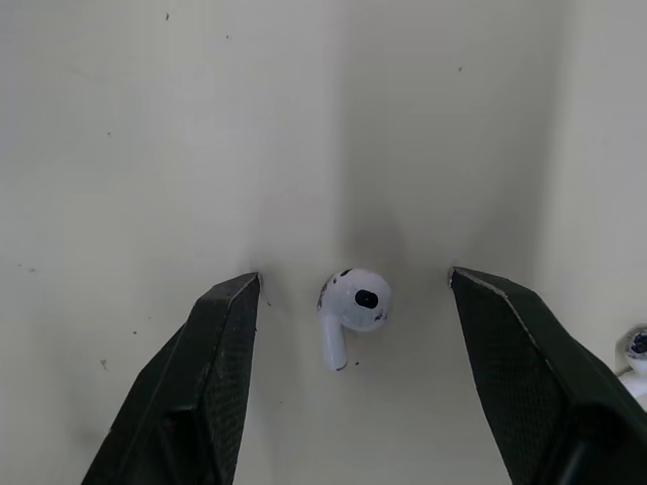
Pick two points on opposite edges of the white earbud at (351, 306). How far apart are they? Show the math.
Real size ≈ 2.1 cm
Edge pixels: (324, 337), (379, 276)
Apparent size = √((379 - 324)² + (337 - 276)²) = 82 px
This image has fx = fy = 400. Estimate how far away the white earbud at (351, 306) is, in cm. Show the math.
Distance = focal length · real size / apparent size = 400 · 2.1 / 82 = 10.2 cm
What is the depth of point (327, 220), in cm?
9.8
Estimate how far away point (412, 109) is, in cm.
9.1
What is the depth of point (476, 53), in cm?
8.7
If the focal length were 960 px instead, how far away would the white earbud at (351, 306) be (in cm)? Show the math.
Distance = focal length · real size / apparent size = 960 · 2.1 / 82 = 24.6 cm
